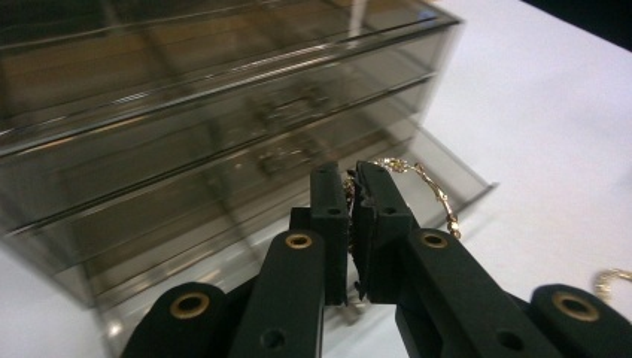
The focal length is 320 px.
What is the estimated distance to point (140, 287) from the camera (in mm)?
171

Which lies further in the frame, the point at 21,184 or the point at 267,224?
the point at 267,224

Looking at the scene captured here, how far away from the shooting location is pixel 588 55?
16.08 inches

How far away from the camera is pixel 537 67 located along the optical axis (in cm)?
37.8

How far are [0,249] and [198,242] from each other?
108 millimetres

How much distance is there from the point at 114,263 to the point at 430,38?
0.205 m

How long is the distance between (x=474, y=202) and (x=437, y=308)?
0.646ft

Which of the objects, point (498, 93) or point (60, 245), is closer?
point (60, 245)

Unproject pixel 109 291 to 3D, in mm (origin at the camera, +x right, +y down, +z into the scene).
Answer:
(-108, 59, 167)

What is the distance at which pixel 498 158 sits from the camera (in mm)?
271

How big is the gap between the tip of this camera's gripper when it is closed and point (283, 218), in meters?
0.102

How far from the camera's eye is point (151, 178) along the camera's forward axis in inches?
5.25

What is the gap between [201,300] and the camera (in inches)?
2.36

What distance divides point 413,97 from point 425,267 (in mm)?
172

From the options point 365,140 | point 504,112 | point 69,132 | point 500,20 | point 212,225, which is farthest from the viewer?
point 500,20

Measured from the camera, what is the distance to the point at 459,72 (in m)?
0.353

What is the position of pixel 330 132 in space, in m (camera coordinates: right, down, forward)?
(0.008, -0.027, 0.184)

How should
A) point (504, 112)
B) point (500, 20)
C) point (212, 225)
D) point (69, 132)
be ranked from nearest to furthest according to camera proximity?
point (69, 132), point (212, 225), point (504, 112), point (500, 20)

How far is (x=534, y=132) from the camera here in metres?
0.299

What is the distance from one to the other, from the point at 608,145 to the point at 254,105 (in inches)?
13.28

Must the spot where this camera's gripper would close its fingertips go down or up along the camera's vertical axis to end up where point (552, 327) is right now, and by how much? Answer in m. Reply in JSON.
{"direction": "down", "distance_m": 0.017}

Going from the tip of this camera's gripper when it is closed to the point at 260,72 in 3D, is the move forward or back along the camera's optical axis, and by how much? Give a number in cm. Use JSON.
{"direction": "forward", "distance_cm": 2.0}

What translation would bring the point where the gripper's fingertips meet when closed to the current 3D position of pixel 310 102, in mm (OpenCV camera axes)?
(-12, -45, 44)

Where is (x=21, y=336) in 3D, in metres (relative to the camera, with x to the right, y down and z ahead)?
(-0.142, 0.076, 0.155)

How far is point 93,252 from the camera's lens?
14.0 centimetres

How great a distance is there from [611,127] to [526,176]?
141mm

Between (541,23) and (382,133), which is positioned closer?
(382,133)
